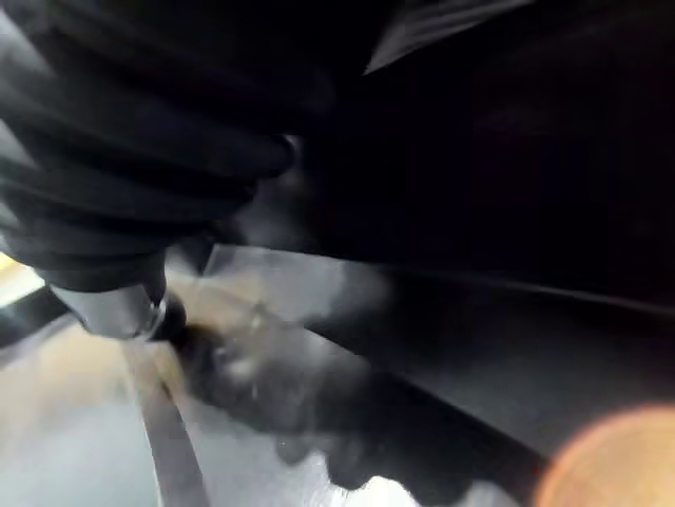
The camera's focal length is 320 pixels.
Q: Guess how far point (630,383) is from the lens.
A: ~6.1 cm
Q: Estimate how far point (630,383) lies from point (603,371) in the physical scene.
A: ~0.5 cm
Q: how far point (180,438) from point (528,286)
A: ~10.9 cm
Q: how far apart point (514,416) and point (514,341)
A: ~2.0 cm
Q: Depth estimate for point (180,438), please.
A: ~9.5 cm
Q: How much distance separates the camera from point (528,286)?
A: ~8.6 cm
Q: Looking at this photo, what's the depth of point (469,457)?
A: ~5.9 cm
Q: How far is point (603,371) from me, looking through this camera?
A: ~6.5 cm
